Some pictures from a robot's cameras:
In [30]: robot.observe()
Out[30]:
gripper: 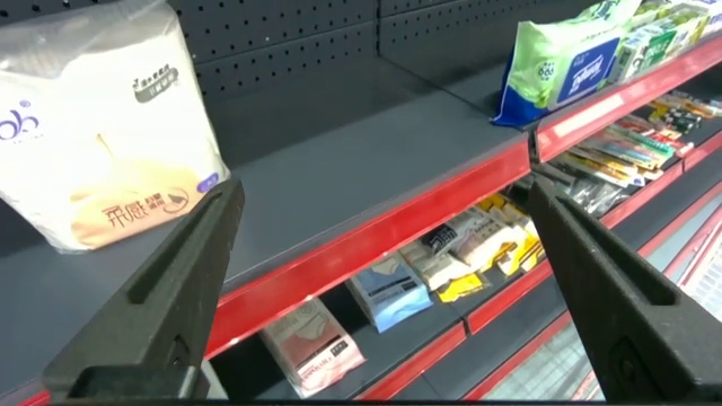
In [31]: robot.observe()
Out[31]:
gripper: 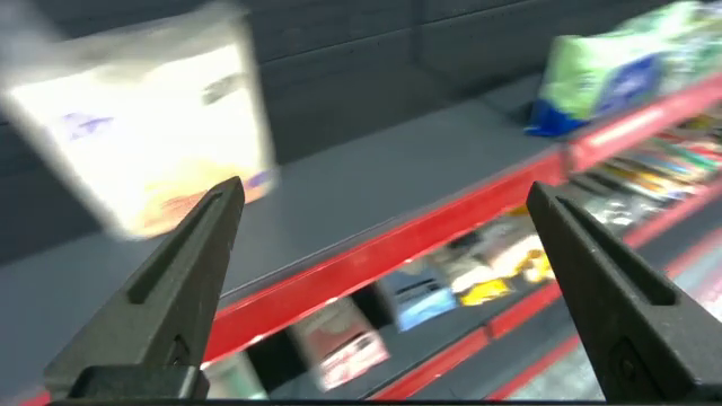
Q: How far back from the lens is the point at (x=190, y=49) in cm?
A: Along the camera's viewing axis, the point at (x=190, y=49) is 27.5 centimeters out.
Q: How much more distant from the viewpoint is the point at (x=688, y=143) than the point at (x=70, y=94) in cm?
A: Seen from the camera, the point at (x=688, y=143) lies further off than the point at (x=70, y=94) by about 77.9 centimeters.
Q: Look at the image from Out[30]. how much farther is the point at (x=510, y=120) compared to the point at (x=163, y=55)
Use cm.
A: Along the optical axis, the point at (x=510, y=120) is offset behind the point at (x=163, y=55) by 16.9 centimeters.
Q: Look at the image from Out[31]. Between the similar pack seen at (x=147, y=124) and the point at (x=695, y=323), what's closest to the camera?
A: Of the two, the similar pack seen at (x=147, y=124) and the point at (x=695, y=323), the one nearest the camera is the point at (x=695, y=323).
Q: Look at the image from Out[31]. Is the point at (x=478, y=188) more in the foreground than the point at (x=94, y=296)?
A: Nope
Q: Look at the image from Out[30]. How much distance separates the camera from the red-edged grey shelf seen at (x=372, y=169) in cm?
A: The depth of the red-edged grey shelf seen at (x=372, y=169) is 38.7 centimeters.
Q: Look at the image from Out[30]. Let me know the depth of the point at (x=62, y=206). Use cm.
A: The point at (x=62, y=206) is at a depth of 29.4 centimeters.
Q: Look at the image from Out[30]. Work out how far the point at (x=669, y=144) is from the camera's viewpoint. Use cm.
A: The point at (x=669, y=144) sits 102.9 centimeters from the camera.
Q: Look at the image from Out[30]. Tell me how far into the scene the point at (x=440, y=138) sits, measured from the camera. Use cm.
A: The distance between the lens and the point at (x=440, y=138) is 42.2 centimeters.
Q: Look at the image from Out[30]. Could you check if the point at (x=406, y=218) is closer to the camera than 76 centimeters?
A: Yep
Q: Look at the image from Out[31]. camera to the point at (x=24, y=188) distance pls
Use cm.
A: The point at (x=24, y=188) sits 43.7 centimeters from the camera.
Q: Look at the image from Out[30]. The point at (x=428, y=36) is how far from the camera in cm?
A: The camera sees the point at (x=428, y=36) at a depth of 67.0 centimeters.
